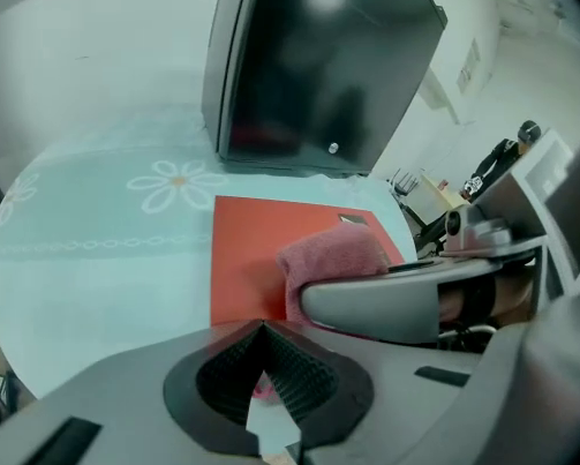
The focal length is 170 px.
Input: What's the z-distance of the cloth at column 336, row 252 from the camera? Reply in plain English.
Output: Somewhere near 101 millimeters.
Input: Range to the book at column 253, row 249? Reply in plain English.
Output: Looks like 158 millimeters.
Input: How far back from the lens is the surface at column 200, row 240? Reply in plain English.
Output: It's roughly 178 millimeters from the lens.
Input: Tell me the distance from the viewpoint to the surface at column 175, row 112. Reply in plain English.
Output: Roughly 427 millimeters from the viewpoint.
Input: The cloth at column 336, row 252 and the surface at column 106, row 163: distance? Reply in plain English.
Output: Just about 394 millimeters.
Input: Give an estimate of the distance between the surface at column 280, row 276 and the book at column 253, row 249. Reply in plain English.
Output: Roughly 35 millimeters in a straight line.
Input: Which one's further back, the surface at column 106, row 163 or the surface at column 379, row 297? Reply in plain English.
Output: The surface at column 106, row 163, it's more distant.
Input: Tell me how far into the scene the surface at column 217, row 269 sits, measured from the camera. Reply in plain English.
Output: 131 millimeters, roughly.
